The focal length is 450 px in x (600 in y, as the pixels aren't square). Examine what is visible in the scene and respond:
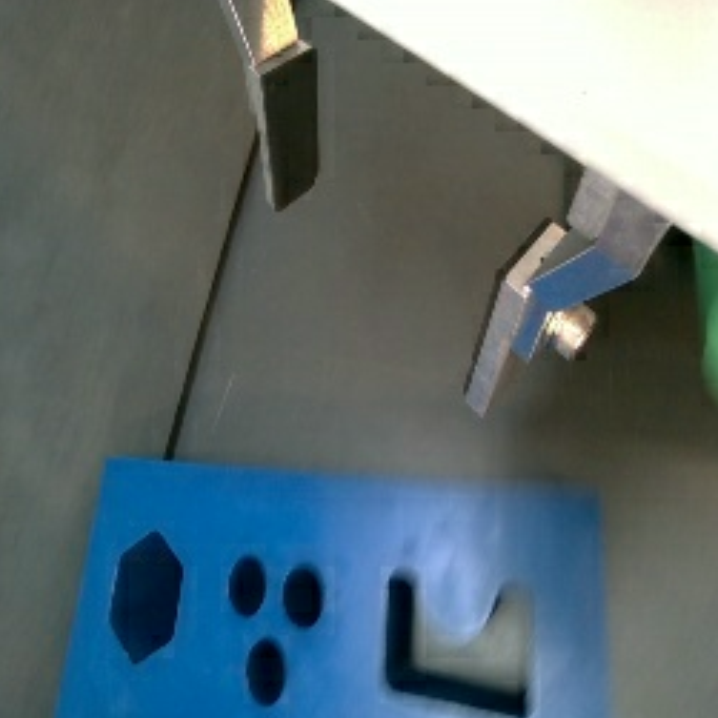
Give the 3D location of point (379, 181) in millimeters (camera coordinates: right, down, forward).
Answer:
(12, -82, 279)

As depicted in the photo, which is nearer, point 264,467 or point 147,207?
point 264,467

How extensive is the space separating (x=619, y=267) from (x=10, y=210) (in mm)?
294

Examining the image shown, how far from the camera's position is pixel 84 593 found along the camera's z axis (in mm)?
216

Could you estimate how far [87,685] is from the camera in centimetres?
20.3

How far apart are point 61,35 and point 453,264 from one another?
0.825ft

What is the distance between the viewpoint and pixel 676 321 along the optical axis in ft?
0.65

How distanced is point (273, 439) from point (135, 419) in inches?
3.40

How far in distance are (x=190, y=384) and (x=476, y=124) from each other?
0.705 feet

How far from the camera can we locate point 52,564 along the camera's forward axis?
9.54 inches

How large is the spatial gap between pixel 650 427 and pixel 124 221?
296mm

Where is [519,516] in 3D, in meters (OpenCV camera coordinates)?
(0.058, 0.043, 0.162)

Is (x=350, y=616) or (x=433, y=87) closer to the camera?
(x=350, y=616)

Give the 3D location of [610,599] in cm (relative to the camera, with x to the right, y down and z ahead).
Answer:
(10.6, 7.6, 18.8)

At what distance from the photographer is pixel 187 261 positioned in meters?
0.29

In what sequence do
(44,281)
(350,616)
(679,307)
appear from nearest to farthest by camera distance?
1. (350,616)
2. (679,307)
3. (44,281)

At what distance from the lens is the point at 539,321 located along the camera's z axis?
10.9 cm

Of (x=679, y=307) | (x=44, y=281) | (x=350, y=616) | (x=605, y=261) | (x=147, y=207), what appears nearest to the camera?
(x=605, y=261)

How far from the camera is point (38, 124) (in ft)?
0.83

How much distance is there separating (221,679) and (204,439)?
11.8 centimetres

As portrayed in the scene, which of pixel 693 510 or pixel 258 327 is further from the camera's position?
pixel 258 327

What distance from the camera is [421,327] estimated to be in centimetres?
24.6

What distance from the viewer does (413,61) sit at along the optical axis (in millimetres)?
293
